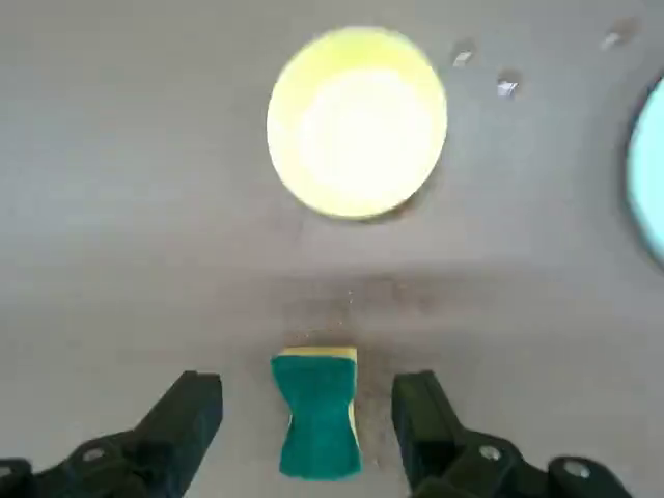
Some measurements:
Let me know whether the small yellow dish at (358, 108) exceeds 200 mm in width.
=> No.
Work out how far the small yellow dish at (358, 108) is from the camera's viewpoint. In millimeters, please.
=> 299 mm, roughly.
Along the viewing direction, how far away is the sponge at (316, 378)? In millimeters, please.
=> Roughly 294 mm from the viewpoint.
